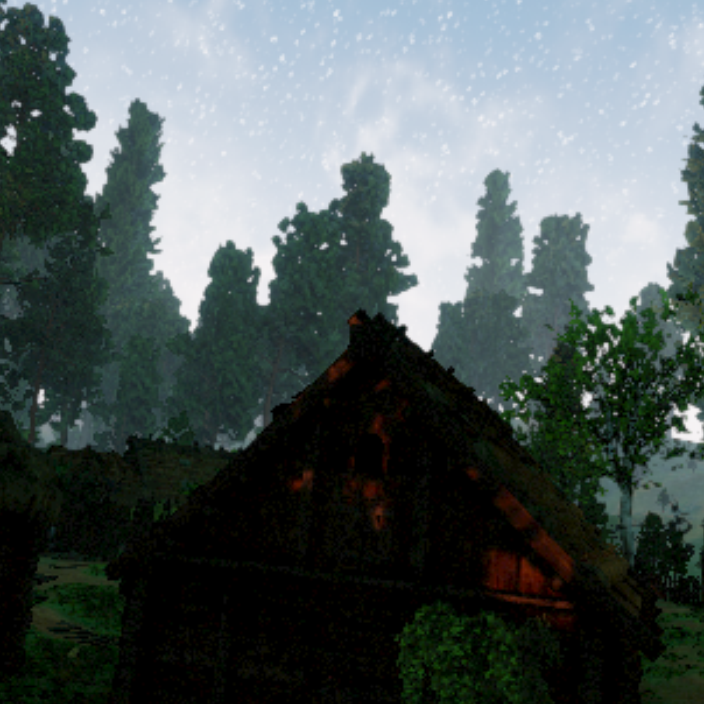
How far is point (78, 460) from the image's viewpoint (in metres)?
46.9

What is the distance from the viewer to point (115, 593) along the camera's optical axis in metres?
29.0

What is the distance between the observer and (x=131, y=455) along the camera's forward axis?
183 ft

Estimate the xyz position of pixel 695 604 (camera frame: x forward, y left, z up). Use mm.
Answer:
(33164, -15641, -11588)

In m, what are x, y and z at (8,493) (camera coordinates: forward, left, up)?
(14.03, 6.40, -2.68)

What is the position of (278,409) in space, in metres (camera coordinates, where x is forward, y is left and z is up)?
(13.33, 1.30, -1.06)

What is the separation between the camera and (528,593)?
37.0 feet

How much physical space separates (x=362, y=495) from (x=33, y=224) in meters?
72.9

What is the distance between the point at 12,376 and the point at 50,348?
483 cm

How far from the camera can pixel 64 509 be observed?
41.8 m

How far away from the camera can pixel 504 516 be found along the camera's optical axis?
1113 centimetres

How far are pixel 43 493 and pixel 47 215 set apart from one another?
7159cm

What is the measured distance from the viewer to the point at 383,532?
12.4 metres

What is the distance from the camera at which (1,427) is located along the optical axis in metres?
15.5

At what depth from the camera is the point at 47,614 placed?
23609 millimetres
